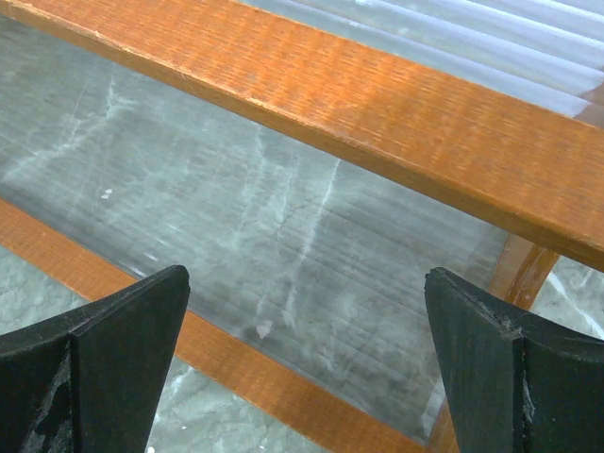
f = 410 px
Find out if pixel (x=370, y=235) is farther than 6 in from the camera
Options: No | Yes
Yes
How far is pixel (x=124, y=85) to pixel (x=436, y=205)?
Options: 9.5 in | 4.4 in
9.5 in
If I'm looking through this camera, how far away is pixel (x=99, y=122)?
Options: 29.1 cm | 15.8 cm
29.1 cm
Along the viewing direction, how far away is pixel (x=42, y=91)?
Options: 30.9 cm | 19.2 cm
30.9 cm
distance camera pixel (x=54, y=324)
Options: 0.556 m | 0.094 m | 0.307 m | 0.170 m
0.094 m
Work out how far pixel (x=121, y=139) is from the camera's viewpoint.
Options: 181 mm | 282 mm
282 mm
